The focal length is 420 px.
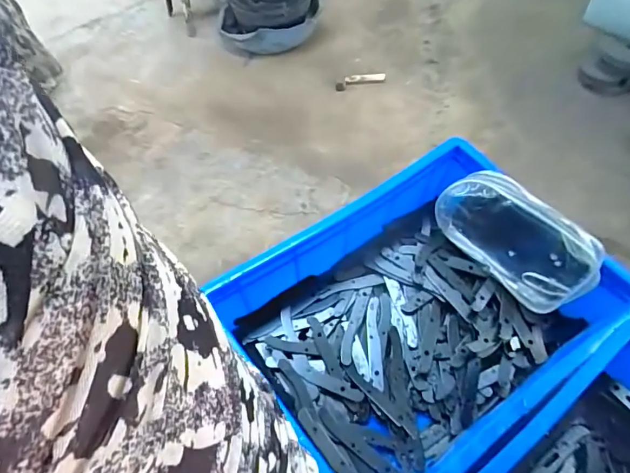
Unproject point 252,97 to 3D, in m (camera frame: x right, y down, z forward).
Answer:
(-0.280, -0.620, 1.888)

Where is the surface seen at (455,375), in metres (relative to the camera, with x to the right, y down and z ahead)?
(0.173, 0.171, 0.521)

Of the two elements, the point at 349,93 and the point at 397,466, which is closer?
the point at 397,466

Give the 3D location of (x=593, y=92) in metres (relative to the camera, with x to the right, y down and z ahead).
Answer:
(1.146, -0.593, 1.737)

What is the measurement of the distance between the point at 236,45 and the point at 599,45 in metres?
1.648

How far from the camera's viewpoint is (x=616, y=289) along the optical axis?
0.494 metres

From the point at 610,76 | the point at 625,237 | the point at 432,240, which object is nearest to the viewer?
the point at 432,240

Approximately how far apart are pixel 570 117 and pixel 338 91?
0.977 meters

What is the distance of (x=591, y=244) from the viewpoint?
1.600ft

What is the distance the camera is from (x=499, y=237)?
547mm

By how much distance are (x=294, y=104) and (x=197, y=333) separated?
1.830 m

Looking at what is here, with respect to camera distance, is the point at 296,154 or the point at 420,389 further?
the point at 296,154

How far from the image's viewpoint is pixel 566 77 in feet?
5.985

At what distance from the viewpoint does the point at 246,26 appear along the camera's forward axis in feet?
6.629

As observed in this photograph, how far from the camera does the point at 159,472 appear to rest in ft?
0.404

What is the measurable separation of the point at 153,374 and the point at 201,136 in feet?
5.705

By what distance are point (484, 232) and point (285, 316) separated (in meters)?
0.286

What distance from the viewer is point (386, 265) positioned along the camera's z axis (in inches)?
23.49

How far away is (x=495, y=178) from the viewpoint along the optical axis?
20.93 inches

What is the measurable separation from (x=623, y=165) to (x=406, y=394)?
150.5cm

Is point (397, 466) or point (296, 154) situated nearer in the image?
point (397, 466)

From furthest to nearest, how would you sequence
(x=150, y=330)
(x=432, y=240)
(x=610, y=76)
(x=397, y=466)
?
(x=610, y=76), (x=432, y=240), (x=397, y=466), (x=150, y=330)

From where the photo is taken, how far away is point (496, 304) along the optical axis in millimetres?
549
